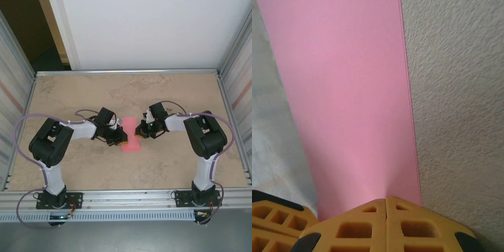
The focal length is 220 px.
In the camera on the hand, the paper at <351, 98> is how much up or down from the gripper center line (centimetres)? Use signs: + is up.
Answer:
+4.5
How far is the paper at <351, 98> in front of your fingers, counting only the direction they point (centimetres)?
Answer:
1.3
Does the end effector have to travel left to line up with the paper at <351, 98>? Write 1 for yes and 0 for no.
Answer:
1
